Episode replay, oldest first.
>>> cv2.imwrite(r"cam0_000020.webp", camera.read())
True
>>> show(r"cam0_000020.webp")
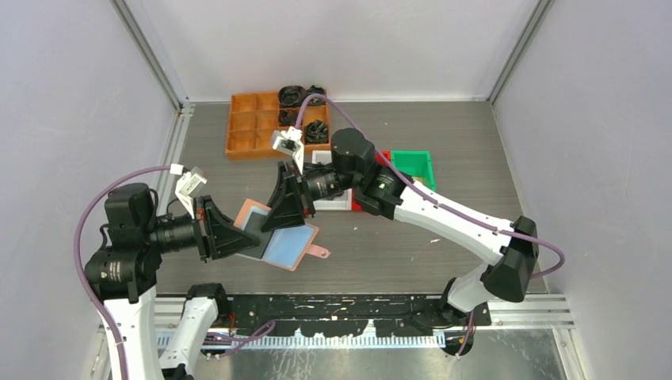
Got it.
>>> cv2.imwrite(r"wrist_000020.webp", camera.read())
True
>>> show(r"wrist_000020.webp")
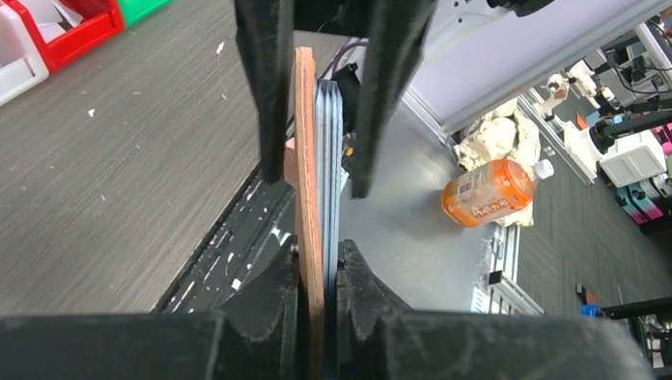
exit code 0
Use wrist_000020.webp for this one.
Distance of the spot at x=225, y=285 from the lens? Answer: About 49.5 cm.
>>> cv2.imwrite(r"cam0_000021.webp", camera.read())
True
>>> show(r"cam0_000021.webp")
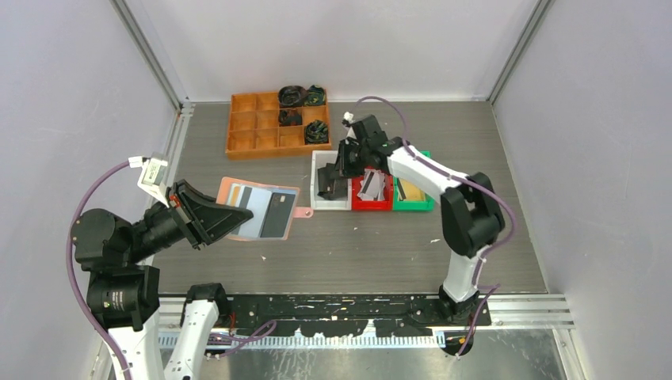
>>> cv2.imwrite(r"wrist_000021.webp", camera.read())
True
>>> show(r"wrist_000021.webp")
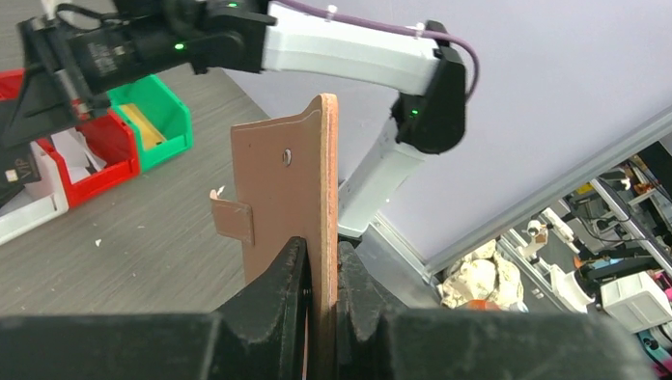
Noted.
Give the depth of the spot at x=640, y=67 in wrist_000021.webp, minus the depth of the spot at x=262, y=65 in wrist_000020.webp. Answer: 58.8 cm.
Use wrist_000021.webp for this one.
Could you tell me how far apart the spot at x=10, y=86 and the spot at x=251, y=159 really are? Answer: About 51.6 cm.
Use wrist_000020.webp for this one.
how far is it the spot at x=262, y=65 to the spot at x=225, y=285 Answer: About 41.6 cm.
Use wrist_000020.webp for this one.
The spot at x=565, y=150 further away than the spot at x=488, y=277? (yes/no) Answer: Yes.
